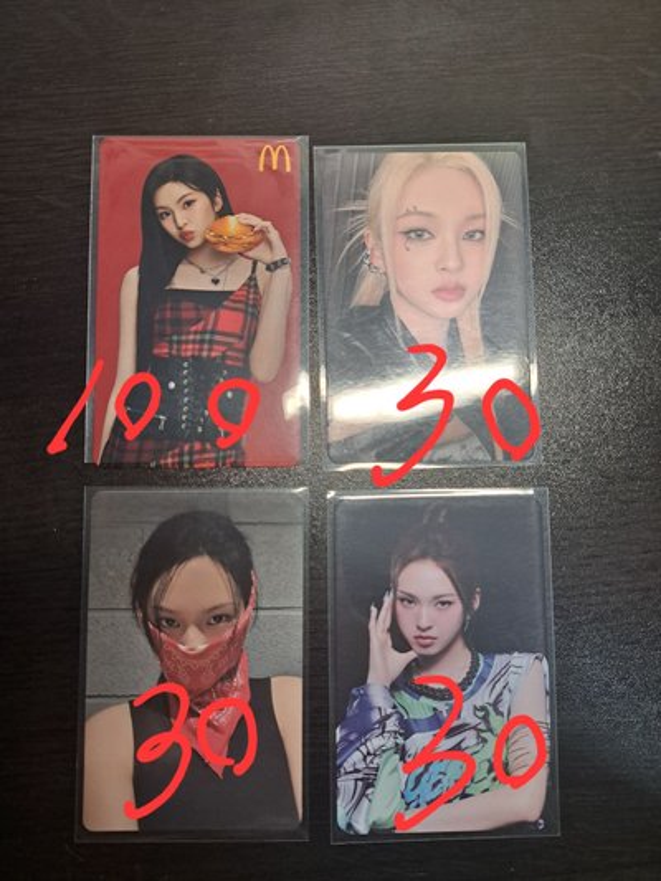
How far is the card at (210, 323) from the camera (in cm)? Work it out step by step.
Edge pixels: (197, 136), (197, 468)
Real span: about 8.9 cm
Apparent span = 468 - 136 = 332 px
Focal length: about 610 px
Distance = focal length * real span / apparent span = 610 * 8.9 / 332 = 16.4 cm
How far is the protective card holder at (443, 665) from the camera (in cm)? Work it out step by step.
Edge pixels: (437, 490), (446, 835)
Real span: about 9.0 cm
Apparent span = sqrt((446 - 437)^2 + (835 - 490)^2) = 345 px
Distance = focal length * real span / apparent span = 610 * 9.0 / 345 = 15.9 cm
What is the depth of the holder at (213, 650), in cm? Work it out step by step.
Edge pixels: (195, 487), (193, 841)
Real span: about 9.2 cm
Apparent span = sqrt((195 - 193)^2 + (841 - 487)^2) = 354 px
Distance = focal length * real span / apparent span = 610 * 9.2 / 354 = 15.9 cm
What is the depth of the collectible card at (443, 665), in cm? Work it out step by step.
Edge pixels: (435, 488), (446, 836)
Real span: about 9.1 cm
Apparent span = sqrt((446 - 435)^2 + (836 - 488)^2) = 348 px
Distance = focal length * real span / apparent span = 610 * 9.1 / 348 = 16.0 cm
